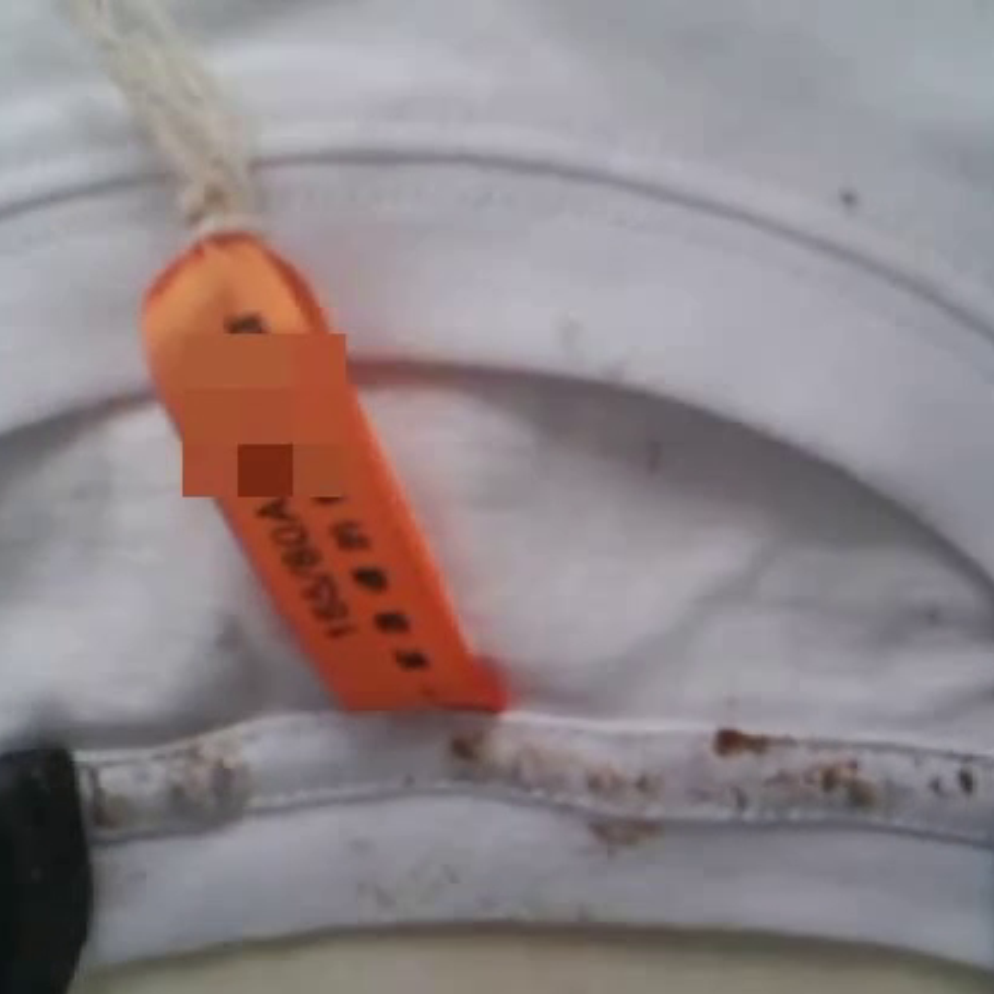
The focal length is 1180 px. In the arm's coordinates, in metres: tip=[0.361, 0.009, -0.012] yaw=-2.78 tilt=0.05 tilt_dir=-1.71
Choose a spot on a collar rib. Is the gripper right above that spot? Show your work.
Collar rib: at (575, 793)
Spot straight below the gripper: (561, 837)
Offset right in the image ≈ 0.001 m
Offset up in the image ≈ 0.008 m
Image right, in the arm's axes = (cos(yaw), sin(yaw)) = (cos(-2.78), sin(-2.78)) = (-0.935, -0.354)
Image up, in the arm's axes = (-sin(yaw), cos(yaw)) = (0.354, -0.935)
Move = offset right × image right + offset up × image up = 0.001 × (-0.935, -0.354) + 0.008 × (0.354, -0.935) = (0.002, -0.008) m
New position = tip + move = (0.361, 0.009) + (0.002, -0.008) = (0.363, 0.001) m
Length of the move = √(0.002² + (-0.008)²) = 0.008 m
Lined up (within 0.02 m)? 0.008 < 0.02, so yes
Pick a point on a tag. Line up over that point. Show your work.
Tag: at (308, 503)
Spot straight below the gripper: (561, 837)
Offset right in the image ≈ -0.021 m
Offset up in the image ≈ 0.040 m
Image right, in the arm's axes = (cos(yaw), sin(yaw)) = (cos(-2.78), sin(-2.78)) = (-0.935, -0.354)
Image up, in the arm's axes = (-sin(yaw), cos(yaw)) = (0.354, -0.935)
Move = offset right × image right + offset up × image up = -0.021 × (-0.935, -0.354) + 0.040 × (0.354, -0.935) = (0.034, -0.030) m
New position = tip + move = (0.361, 0.009) + (0.034, -0.030) = (0.395, -0.021) m
Length of the move = √(0.034² + (-0.030)²) = 0.045 m
Lined up before moving (within 0.02 m)? 0.045 ≥ 0.02, so no
